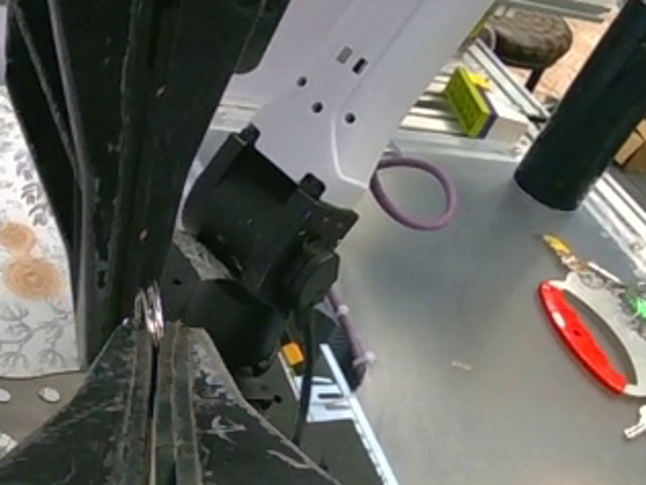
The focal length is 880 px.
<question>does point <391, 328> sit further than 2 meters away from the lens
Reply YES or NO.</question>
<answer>NO</answer>
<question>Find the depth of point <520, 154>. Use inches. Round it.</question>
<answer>38</answer>
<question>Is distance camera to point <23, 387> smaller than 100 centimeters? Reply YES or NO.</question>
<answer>YES</answer>
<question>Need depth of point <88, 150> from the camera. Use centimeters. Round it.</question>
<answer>15</answer>
